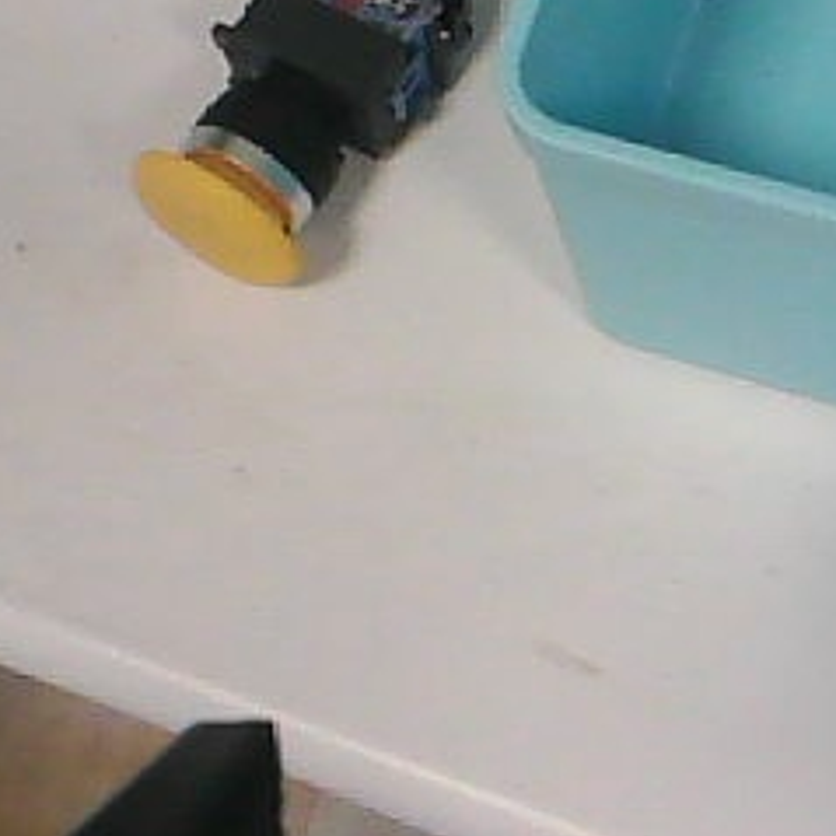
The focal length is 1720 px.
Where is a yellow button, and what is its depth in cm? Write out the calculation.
Position in the image: (211, 208)
Edge pixels: (141, 154), (303, 270)
Apparent size = √((303 - 141)² + (270 - 154)²) = 199 px
True size ≈ 3.8 cm
Depth = focal length × true size / apparent size = 1720 × 3.8 / 199 = 32.8 cm
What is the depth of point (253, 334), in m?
0.362
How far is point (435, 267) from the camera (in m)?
0.367
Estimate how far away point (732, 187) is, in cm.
25.8
